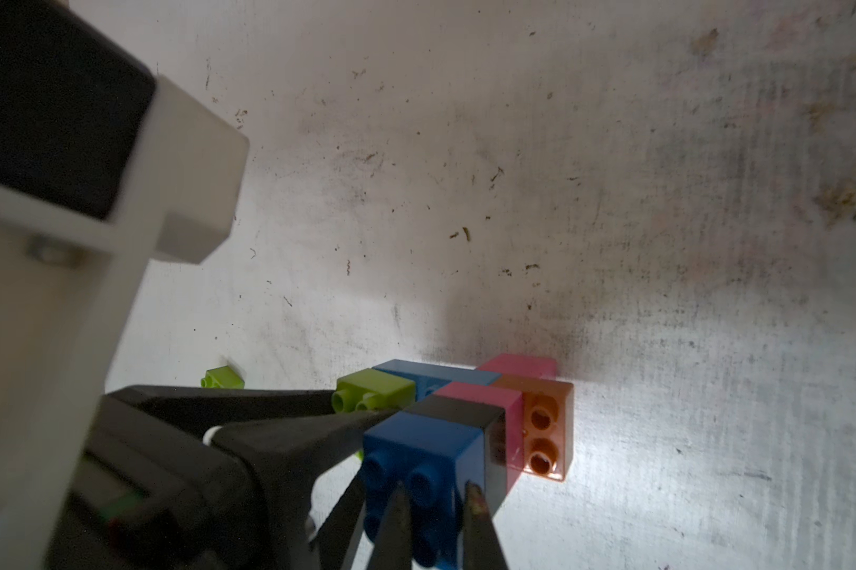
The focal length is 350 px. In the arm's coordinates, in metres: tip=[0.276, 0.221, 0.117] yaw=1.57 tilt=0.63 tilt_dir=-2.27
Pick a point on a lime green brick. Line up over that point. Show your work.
Lime green brick: at (368, 389)
Spot straight below the gripper: (440, 511)
Error right in the picture ≈ -0.064 m
Error up in the picture ≈ 0.009 m
Picture right, in the arm's axes = (cos(yaw), sin(yaw)) = (cos(1.57), sin(1.57)) = (0.001, 1.000)
Picture up, in the arm's axes = (-sin(yaw), cos(yaw)) = (-1.000, 0.001)
Move = error right × picture right + error up × picture up = -0.064 × (0.001, 1.000) + 0.009 × (-1.000, 0.001) = (-0.009, -0.064) m
Target = tip + move = (0.276, 0.221) + (-0.009, -0.064) = (0.267, 0.157) m
Length of the move = √((-0.009)² + (-0.064)²) = 0.065 m
Lined up before the move (within 0.02 m)? 0.065 ≥ 0.02, so no
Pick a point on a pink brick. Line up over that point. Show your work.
Pink brick: at (505, 398)
Spot straight below the gripper: (440, 511)
Error right in the picture ≈ 0.003 m
Error up in the picture ≈ 0.016 m
Picture right, in the arm's axes = (cos(yaw), sin(yaw)) = (cos(1.57), sin(1.57)) = (0.001, 1.000)
Picture up, in the arm's axes = (-sin(yaw), cos(yaw)) = (-1.000, 0.001)
Move = error right × picture right + error up × picture up = 0.003 × (0.001, 1.000) + 0.016 × (-1.000, 0.001) = (-0.016, 0.003) m
Target = tip + move = (0.276, 0.221) + (-0.016, 0.003) = (0.260, 0.224) m
Length of the move = √((-0.016)² + 0.003²) = 0.016 m
Lined up before the move (within 0.02 m)? 0.016 < 0.02, so yes
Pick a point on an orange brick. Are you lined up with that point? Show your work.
Orange brick: at (548, 418)
Spot straight below the gripper: (440, 511)
Error right in the picture ≈ 0.015 m
Error up in the picture ≈ 0.007 m
Picture right, in the arm's axes = (cos(yaw), sin(yaw)) = (cos(1.57), sin(1.57)) = (0.001, 1.000)
Picture up, in the arm's axes = (-sin(yaw), cos(yaw)) = (-1.000, 0.001)
Move = error right × picture right + error up × picture up = 0.015 × (0.001, 1.000) + 0.007 × (-1.000, 0.001) = (-0.007, 0.015) m
Target = tip + move = (0.276, 0.221) + (-0.007, 0.015) = (0.269, 0.236) m
Length of the move = √((-0.007)² + 0.015²) = 0.017 m
Lined up (within 0.02 m)? 0.017 < 0.02, so yes
